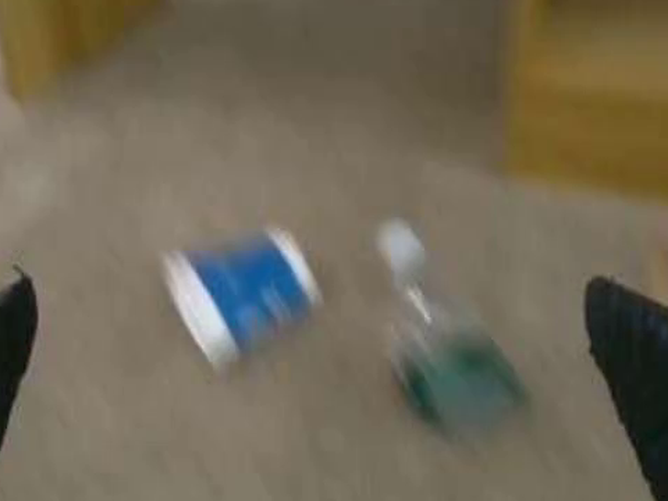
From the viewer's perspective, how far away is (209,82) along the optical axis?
37.04 inches

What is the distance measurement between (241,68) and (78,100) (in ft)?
0.774

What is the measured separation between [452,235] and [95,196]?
15.72 inches

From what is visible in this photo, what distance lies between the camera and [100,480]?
478 millimetres

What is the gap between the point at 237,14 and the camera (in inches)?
44.08

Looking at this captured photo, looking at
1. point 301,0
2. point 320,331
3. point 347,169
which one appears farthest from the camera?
point 301,0

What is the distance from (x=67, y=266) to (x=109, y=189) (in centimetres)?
11.7

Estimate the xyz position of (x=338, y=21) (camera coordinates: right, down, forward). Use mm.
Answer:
(2, -268, 1072)

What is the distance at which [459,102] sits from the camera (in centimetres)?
86.1

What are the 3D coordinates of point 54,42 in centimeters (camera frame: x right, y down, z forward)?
(-42.6, -23.8, 98.5)

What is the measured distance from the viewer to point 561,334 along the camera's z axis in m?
0.572

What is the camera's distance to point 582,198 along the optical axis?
2.310ft

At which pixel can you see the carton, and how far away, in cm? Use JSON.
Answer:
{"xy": [241, 291], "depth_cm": 59.2}

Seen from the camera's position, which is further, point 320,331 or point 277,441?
point 320,331

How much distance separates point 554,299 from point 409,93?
351 mm

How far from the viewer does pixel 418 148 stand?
2.599ft

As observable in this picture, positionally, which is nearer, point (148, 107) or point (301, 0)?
point (148, 107)

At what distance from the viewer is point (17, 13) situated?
90.7cm
